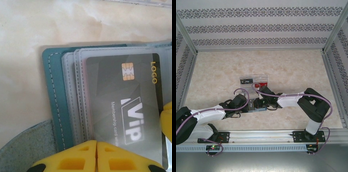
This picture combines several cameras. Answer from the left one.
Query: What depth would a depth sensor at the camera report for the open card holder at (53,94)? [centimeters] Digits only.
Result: 8.9
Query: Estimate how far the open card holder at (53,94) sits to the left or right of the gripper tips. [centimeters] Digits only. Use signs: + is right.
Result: -2.5
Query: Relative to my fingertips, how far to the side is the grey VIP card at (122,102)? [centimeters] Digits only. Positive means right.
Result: 1.6
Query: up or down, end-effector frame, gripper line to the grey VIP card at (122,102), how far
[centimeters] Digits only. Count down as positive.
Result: -2.1
